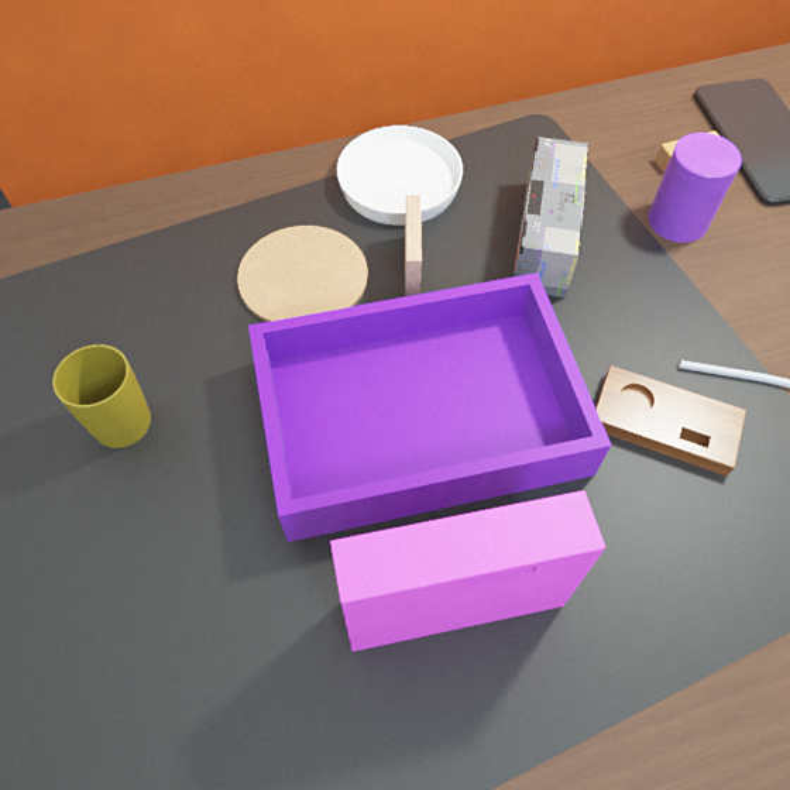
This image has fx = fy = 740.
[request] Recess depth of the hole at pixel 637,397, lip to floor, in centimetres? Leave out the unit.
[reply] 0.5
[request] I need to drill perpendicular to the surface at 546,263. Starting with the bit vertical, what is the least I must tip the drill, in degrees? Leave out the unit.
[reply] 90
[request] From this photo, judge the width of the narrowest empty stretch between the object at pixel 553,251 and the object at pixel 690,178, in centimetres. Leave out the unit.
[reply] 5.7
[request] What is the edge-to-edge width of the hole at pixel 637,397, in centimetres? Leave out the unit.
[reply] 2.2
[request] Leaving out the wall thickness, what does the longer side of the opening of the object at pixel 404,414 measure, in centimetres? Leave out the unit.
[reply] 17.9
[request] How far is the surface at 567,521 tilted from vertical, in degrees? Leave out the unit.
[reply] 90
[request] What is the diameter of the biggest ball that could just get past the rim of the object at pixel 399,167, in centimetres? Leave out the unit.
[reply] 9.7
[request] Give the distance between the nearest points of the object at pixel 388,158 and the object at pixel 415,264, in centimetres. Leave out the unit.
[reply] 1.0
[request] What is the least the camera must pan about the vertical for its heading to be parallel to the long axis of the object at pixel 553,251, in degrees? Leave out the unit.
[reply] 11
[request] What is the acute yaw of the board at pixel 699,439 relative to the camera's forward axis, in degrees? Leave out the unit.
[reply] 67
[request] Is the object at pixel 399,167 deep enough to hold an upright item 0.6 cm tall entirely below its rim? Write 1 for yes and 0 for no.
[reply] 1
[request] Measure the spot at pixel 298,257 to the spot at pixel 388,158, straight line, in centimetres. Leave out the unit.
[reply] 12.7
